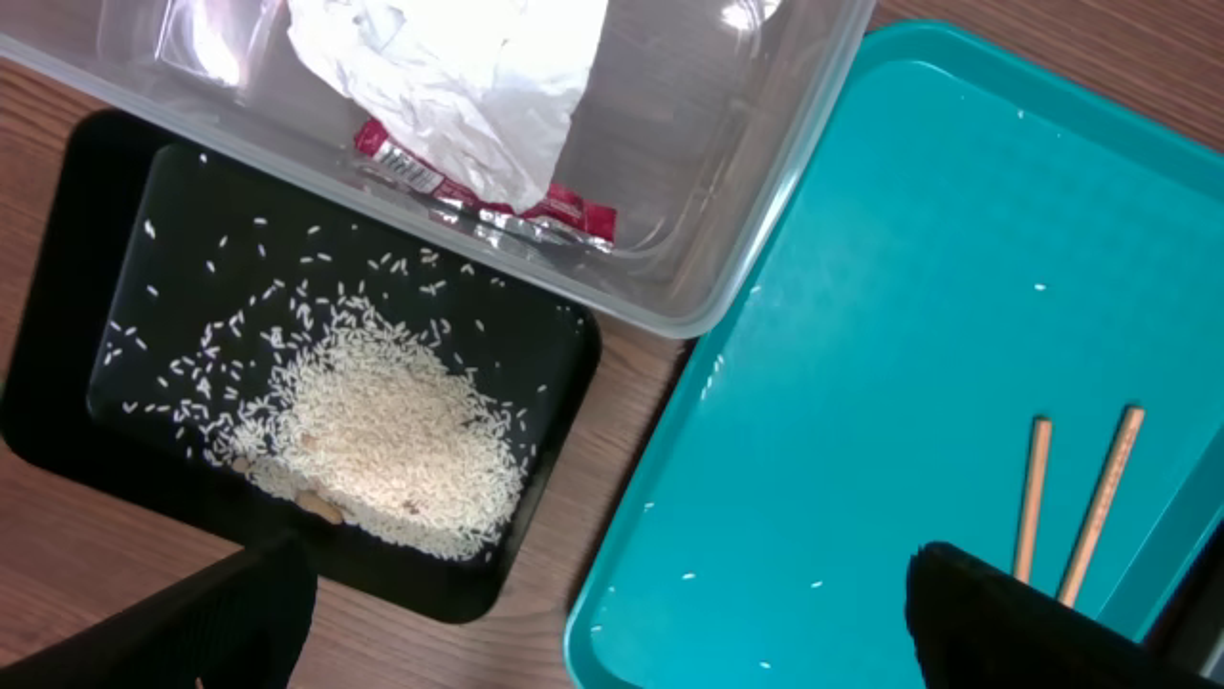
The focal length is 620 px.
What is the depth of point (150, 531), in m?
0.364
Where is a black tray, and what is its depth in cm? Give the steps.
Position in the image: (108, 448)
Endpoints: (37, 271), (544, 486)
Size in the image = sqrt((544 - 37)^2 + (486 - 271)^2) = 551 px
True size: about 27.7 cm
Depth = focal length * true size / size in the image = 620 * 27.7 / 551 = 31.2 cm
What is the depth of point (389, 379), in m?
0.343
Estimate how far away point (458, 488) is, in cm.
35.3
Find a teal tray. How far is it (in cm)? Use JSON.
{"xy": [983, 289], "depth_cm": 33.1}
